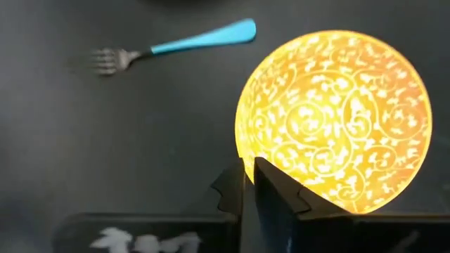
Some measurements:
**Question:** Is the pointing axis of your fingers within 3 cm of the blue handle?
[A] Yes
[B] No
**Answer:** B

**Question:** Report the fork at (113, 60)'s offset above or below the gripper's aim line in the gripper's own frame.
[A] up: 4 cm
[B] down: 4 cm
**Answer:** A

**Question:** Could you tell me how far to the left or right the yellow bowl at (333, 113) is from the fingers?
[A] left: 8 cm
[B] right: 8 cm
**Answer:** B

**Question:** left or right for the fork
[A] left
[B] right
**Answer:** A

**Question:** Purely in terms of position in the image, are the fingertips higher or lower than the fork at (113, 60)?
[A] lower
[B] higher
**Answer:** A

